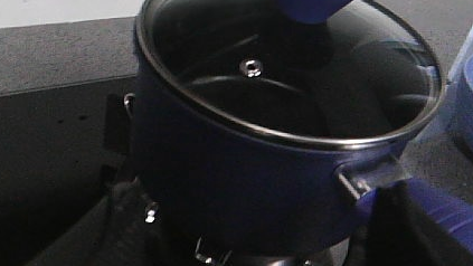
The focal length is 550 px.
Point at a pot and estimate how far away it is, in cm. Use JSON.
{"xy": [272, 123], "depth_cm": 23.4}
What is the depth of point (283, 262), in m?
0.33
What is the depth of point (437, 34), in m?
0.68
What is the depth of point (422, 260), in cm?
8.6
